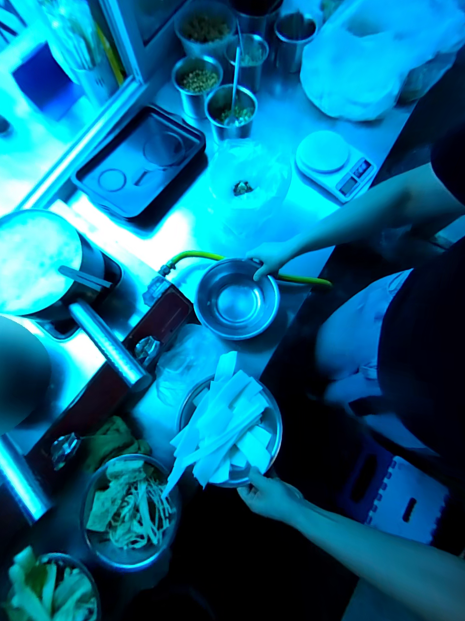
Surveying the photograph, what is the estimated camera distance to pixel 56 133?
914 mm

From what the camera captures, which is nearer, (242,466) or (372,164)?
(242,466)

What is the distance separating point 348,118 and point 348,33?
0.198 m

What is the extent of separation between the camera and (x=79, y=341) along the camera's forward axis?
0.507 m

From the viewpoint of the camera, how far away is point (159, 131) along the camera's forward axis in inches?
28.90

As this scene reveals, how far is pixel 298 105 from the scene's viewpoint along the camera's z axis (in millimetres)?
792

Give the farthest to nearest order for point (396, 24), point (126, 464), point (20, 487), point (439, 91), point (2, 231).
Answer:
point (439, 91), point (396, 24), point (126, 464), point (2, 231), point (20, 487)

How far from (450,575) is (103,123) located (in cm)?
111.6

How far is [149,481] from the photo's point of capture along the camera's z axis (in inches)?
20.81

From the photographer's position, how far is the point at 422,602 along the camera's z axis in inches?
11.18

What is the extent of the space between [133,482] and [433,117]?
1386 mm

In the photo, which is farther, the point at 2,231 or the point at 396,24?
the point at 396,24

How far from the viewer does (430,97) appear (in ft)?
2.823

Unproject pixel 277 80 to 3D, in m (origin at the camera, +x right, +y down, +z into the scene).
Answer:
(0.139, -0.710, 0.815)

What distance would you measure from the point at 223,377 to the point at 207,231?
394 millimetres

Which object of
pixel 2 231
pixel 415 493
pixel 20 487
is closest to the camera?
pixel 20 487

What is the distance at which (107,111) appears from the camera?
0.758 m

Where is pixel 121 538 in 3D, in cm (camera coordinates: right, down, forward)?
(-21.1, 43.6, 50.0)

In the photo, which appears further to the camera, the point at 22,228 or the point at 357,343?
the point at 357,343

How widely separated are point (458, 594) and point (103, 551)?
54.2cm

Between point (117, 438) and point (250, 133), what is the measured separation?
2.625ft

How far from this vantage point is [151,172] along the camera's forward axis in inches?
27.17

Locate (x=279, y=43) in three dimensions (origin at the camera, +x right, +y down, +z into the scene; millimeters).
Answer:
(133, -759, 751)
